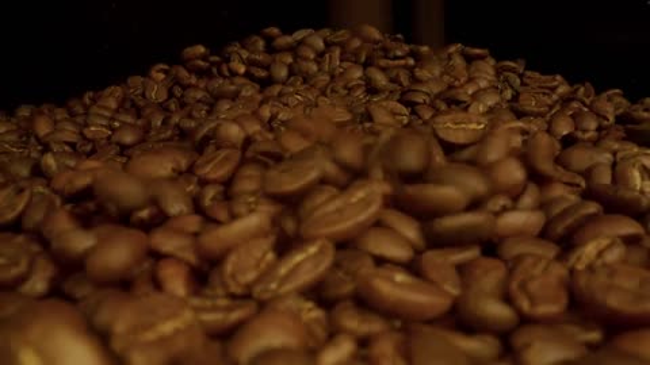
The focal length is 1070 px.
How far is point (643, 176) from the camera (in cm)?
15.8
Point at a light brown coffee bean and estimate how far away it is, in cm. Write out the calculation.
Location: (402, 295)
Edge pixels: (358, 281), (450, 307)
Span in pixels = √((450 − 358)² + (307 − 281)²) = 96 px
Actual span ≈ 1.1 cm
Distance = focal length × actual span / span in pixels = 1070 × 1.1 / 96 = 12.3 cm
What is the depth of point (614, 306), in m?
0.120
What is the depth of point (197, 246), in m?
0.133
